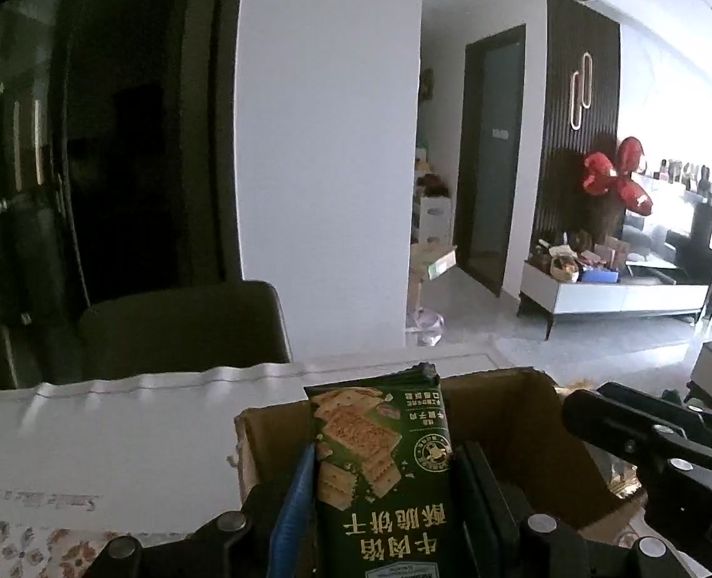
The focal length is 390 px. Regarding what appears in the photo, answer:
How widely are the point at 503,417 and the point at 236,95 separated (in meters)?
1.187

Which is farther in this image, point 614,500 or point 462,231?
point 462,231

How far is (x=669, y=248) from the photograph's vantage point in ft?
8.253

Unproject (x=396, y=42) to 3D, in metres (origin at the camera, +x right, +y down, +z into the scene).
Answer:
(0.115, -0.850, 1.112)

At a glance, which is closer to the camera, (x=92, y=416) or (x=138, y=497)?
(x=138, y=497)

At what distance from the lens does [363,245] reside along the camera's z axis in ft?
4.447

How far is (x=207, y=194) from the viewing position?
127.0 centimetres

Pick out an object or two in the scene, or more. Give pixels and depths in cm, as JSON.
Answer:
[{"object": "open cardboard box", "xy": [522, 429], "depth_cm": 29.6}, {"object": "green cracker packet", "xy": [385, 485], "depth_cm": 10.4}]

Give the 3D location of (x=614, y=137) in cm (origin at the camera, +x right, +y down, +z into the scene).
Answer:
(176.9, -117.1, 213.1)

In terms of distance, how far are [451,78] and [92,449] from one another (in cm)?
383.4

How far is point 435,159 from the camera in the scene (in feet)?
12.367

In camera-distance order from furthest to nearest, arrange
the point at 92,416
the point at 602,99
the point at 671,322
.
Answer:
the point at 671,322
the point at 602,99
the point at 92,416

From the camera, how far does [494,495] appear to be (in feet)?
0.276

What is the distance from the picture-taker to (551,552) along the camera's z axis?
0.057 m

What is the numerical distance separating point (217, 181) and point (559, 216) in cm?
212.8

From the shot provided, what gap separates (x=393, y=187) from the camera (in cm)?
130.5

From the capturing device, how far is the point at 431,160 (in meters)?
3.863

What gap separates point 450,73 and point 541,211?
6.204 feet
